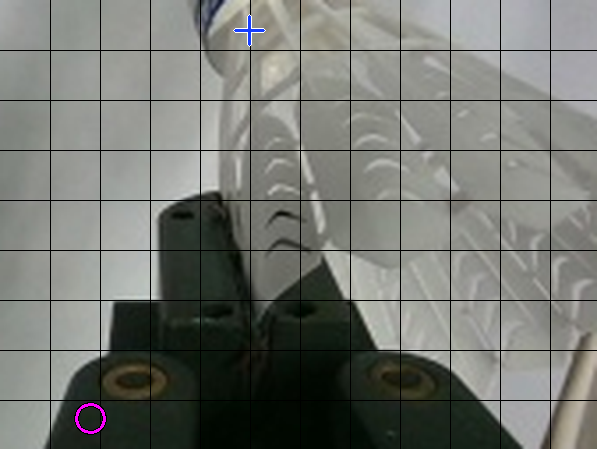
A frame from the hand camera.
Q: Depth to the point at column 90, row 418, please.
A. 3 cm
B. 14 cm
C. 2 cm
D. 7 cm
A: D
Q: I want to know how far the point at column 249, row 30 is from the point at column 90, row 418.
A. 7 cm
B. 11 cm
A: A
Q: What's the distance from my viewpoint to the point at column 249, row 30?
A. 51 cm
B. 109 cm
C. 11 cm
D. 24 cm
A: C
